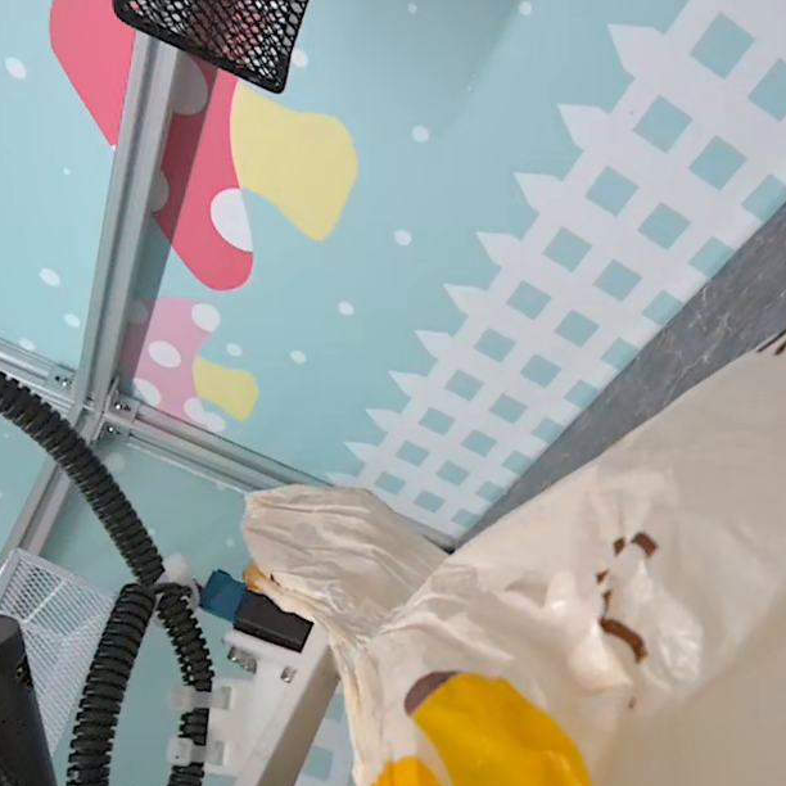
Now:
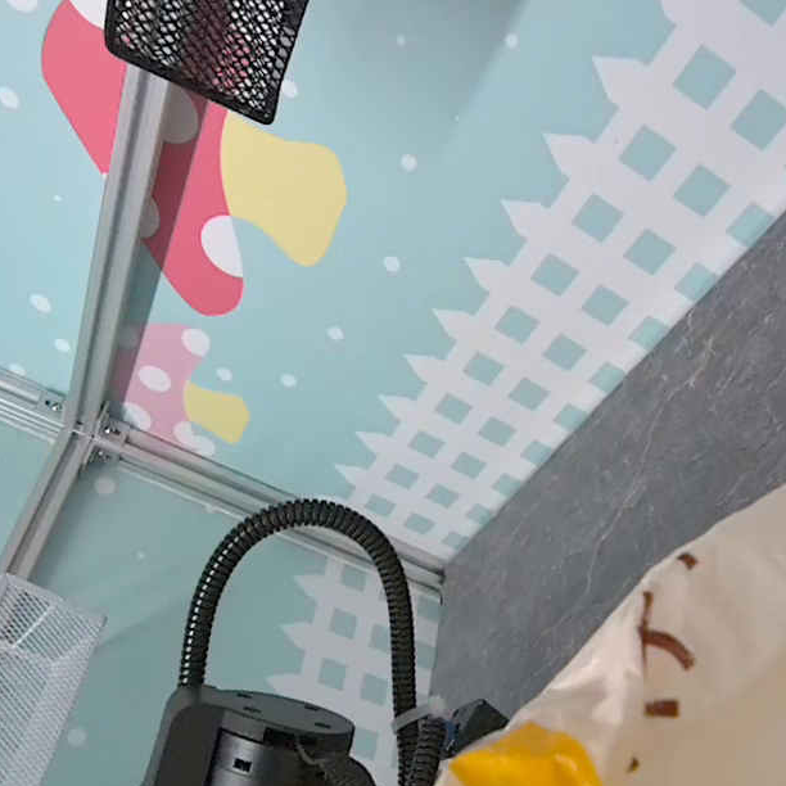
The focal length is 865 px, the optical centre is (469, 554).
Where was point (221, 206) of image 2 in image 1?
[231, 178]
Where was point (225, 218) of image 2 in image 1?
[235, 191]
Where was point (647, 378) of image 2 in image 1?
[661, 354]
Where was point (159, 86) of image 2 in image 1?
[169, 55]
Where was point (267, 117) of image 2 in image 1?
[278, 86]
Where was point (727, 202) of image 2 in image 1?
[743, 174]
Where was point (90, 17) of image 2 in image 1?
out of view
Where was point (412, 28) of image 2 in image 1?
out of view
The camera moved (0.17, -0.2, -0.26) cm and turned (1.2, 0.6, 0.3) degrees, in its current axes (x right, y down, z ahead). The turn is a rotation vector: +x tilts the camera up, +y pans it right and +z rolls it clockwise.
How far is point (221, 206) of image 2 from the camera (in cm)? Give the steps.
Same point in image 1: (231, 178)
Lens distortion: small, but non-square pixels can throw off triangulation
Estimated depth: about 69.6 cm
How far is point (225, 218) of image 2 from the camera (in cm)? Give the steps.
Same point in image 1: (235, 191)
Lens distortion: small, but non-square pixels can throw off triangulation
Estimated depth: about 70.4 cm
